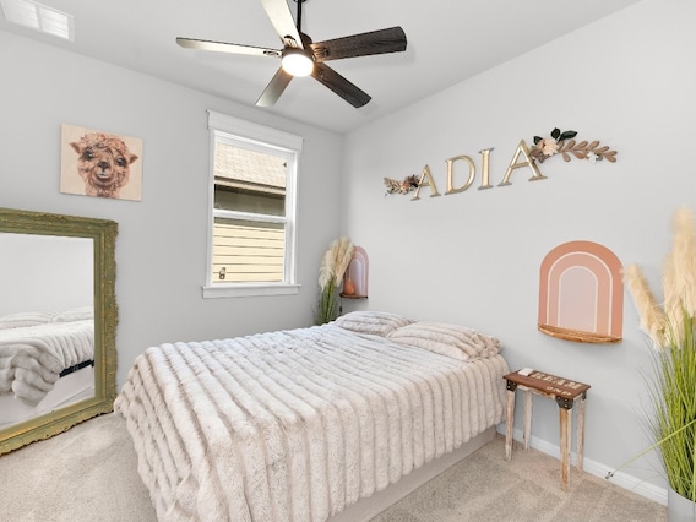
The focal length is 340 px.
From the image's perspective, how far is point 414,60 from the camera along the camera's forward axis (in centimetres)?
265

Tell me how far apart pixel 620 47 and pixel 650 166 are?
2.53 feet

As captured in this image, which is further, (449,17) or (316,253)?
(316,253)

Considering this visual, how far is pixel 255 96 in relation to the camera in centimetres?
331

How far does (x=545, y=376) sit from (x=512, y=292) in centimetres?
63

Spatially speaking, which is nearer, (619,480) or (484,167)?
(619,480)

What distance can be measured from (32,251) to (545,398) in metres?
3.72

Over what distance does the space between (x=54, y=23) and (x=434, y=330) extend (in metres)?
3.45

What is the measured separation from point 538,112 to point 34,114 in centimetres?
368

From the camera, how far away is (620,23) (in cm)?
210

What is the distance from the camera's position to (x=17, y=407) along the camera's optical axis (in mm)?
2279

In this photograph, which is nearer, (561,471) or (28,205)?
(561,471)

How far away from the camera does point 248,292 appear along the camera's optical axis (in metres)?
3.59

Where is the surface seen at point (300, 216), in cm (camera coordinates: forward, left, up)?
(395, 54, 52)

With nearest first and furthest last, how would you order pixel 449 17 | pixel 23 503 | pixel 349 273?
pixel 23 503 → pixel 449 17 → pixel 349 273

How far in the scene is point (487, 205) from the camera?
2771 millimetres

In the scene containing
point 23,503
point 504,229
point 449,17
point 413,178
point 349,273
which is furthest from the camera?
point 349,273

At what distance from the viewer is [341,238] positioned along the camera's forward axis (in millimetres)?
4173

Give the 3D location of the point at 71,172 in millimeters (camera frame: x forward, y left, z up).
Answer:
(2675, 2144, 690)

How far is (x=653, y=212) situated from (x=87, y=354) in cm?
398

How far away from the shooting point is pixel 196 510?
3.69 ft

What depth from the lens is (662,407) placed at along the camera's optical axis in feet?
6.23

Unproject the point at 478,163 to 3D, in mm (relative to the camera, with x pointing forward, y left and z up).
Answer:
(2841, -1088, 811)
